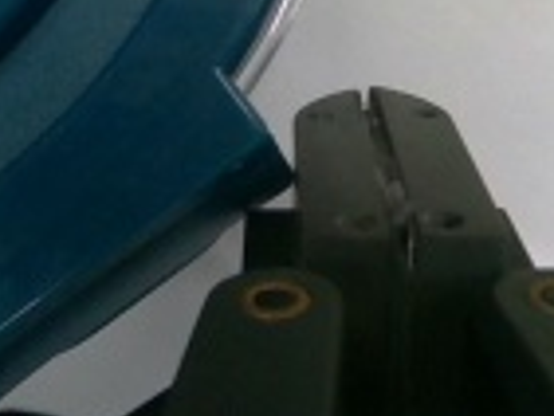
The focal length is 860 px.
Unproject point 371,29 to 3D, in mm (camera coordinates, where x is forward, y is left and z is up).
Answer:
(153, -17, 33)

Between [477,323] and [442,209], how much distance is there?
1.3 centimetres

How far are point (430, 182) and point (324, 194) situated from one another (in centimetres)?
1.1

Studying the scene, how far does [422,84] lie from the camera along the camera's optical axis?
0.500 ft

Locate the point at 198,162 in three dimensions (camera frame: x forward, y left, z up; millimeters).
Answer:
(86, 8, 5)

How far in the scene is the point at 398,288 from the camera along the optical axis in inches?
3.15

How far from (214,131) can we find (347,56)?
0.07m

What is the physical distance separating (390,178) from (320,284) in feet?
0.07

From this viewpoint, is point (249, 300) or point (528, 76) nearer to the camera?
point (249, 300)

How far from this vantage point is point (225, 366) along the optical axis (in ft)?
0.21

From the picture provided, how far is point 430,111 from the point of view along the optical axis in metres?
0.11

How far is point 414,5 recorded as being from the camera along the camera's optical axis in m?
0.15

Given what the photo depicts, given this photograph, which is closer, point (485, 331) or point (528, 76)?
point (485, 331)

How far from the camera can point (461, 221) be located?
0.271ft

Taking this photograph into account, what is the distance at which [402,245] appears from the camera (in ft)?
0.27

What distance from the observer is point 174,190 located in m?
0.09

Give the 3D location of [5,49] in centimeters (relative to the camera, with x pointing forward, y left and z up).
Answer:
(9.4, 3.0, 1.8)

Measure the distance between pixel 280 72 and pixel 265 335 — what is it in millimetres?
93

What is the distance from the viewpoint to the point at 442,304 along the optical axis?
0.262 feet

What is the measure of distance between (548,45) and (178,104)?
88mm
